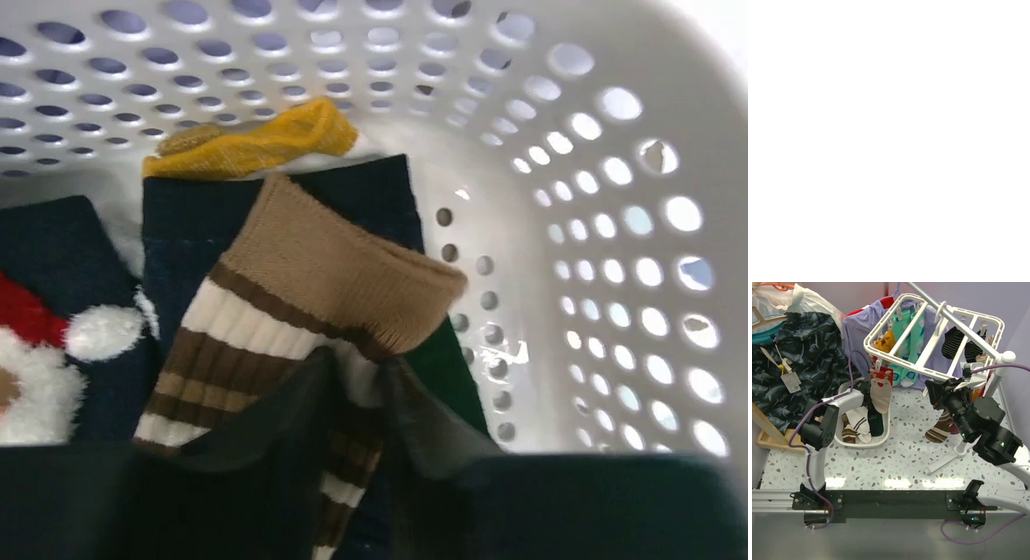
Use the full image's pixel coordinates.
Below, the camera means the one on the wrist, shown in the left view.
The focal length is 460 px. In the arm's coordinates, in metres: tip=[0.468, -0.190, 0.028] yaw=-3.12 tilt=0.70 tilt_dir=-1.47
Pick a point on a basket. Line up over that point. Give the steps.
Basket: pixel (561, 175)
Where the gripper would land: (356, 358)
Offset right in the image ≈ 0.054 m
Offset up in the image ≈ 0.056 m
Image right, in the arm's axes = (cos(yaw), sin(yaw)) = (cos(-3.12), sin(-3.12)) = (-1.000, -0.022)
Image up, in the arm's axes = (-sin(yaw), cos(yaw)) = (0.022, -1.000)
Move = offset right × image right + offset up × image up = 0.054 × (-1.000, -0.022) + 0.056 × (0.022, -1.000) = (-0.053, -0.057) m
Goal = tip + move = (0.468, -0.190) + (-0.053, -0.057) = (0.415, -0.247) m
Distance to move = √((-0.053)² + (-0.057)²) = 0.078 m
Lined up already (within 0.02 m)? 0.078 ≥ 0.02, so no
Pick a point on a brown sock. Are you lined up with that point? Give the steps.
Brown sock: pixel (340, 262)
Where the gripper would land: (356, 358)
Offset right in the image ≈ -0.002 m
Offset up in the image ≈ 0.032 m
Image right, in the arm's axes = (cos(yaw), sin(yaw)) = (cos(-3.12), sin(-3.12)) = (-1.000, -0.022)
Image up, in the arm's axes = (-sin(yaw), cos(yaw)) = (0.022, -1.000)
Move = offset right × image right + offset up × image up = -0.002 × (-1.000, -0.022) + 0.032 × (0.022, -1.000) = (0.003, -0.032) m
Goal = tip + move = (0.468, -0.190) + (0.003, -0.032) = (0.471, -0.222) m
Distance to move = √(0.003² + (-0.032)²) = 0.032 m
Lined up (within 0.02 m)? 0.032 ≥ 0.02, so no
